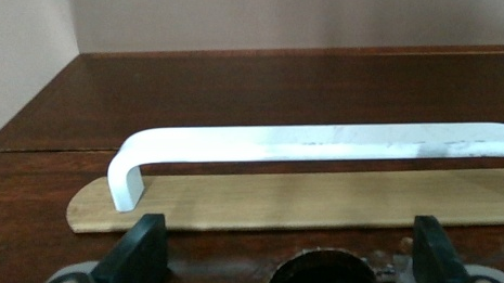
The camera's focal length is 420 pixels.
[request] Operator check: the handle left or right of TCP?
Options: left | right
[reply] right
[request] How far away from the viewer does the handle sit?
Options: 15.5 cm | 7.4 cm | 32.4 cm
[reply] 15.5 cm
